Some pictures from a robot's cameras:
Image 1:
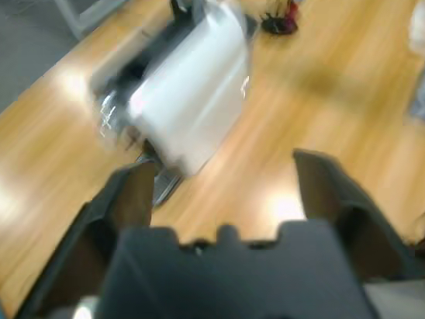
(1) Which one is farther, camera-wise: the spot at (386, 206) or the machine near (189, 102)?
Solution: the spot at (386, 206)
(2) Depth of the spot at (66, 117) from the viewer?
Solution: about 48.0 centimeters
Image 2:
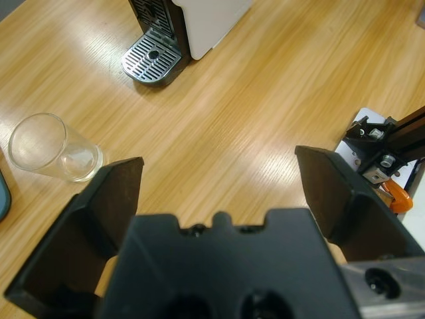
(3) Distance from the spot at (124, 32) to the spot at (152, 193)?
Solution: about 31.2 centimeters
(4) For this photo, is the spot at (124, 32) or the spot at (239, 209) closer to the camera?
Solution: the spot at (239, 209)
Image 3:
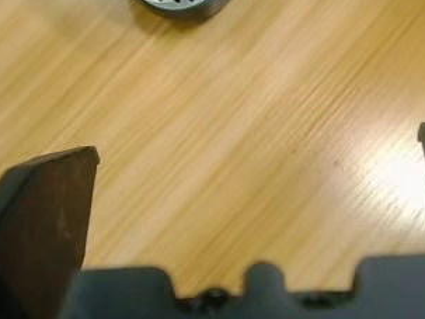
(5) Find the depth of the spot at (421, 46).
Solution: about 27.4 centimeters
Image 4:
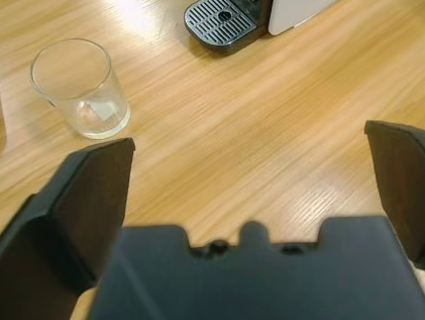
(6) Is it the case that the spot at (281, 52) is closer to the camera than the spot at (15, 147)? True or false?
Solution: false
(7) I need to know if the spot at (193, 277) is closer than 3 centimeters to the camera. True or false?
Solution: false
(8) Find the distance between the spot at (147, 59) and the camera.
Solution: about 40.8 centimeters
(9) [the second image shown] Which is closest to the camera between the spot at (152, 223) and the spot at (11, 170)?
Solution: the spot at (152, 223)
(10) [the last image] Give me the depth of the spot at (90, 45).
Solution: about 31.5 centimeters
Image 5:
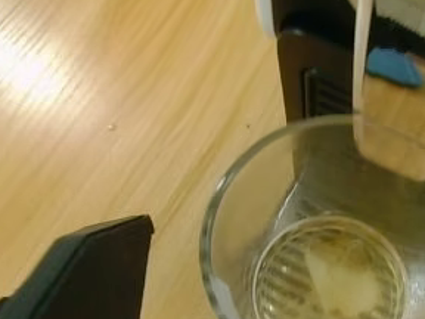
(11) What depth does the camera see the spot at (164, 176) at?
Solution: about 24.5 centimeters
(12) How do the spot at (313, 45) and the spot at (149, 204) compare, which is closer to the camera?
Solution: the spot at (313, 45)
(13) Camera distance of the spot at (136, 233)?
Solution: about 11.9 centimeters
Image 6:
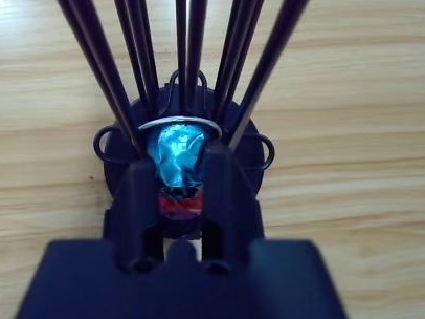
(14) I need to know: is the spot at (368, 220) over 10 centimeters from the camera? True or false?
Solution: true
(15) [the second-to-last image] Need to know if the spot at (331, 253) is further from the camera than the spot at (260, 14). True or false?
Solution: true
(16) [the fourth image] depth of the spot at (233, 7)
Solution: about 41.0 centimeters
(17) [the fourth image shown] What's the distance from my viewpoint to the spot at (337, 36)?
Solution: about 42.6 centimeters
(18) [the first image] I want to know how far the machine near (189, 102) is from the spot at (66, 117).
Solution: about 33.5 centimeters
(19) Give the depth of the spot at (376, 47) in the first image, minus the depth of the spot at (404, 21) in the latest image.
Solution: 25.4 centimeters
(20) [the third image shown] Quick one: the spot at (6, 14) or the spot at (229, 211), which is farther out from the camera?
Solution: the spot at (6, 14)
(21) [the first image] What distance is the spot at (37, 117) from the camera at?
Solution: about 48.2 centimeters
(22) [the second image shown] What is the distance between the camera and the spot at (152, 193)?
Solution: about 29.5 centimeters
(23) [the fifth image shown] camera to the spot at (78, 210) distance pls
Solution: about 24.4 centimeters
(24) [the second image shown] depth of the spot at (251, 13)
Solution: about 37.6 centimeters
